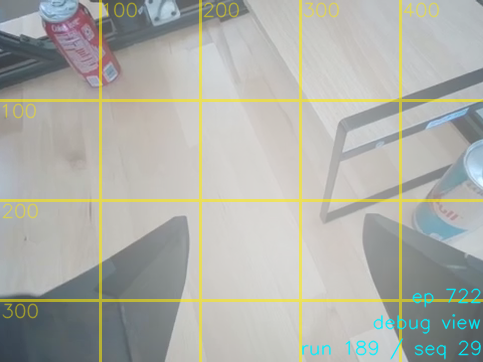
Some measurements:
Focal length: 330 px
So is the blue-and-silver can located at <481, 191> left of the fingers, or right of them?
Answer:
Right.
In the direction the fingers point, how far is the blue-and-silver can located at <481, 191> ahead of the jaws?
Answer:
About 13.2 cm.
